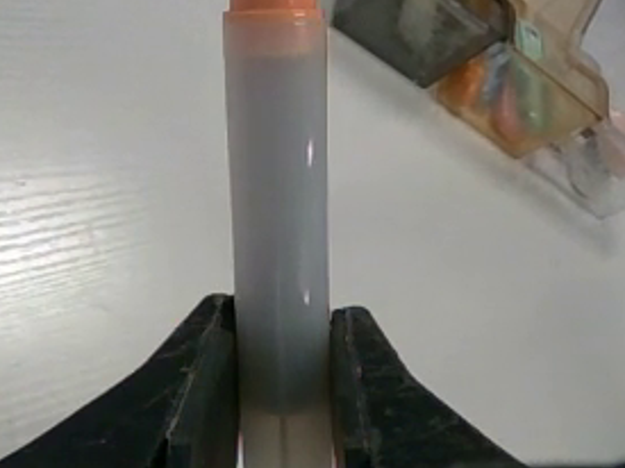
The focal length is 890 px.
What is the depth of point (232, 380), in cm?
10.5
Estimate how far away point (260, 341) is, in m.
0.12
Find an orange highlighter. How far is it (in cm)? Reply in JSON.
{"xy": [273, 21], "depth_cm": 11.4}
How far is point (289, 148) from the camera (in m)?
0.12
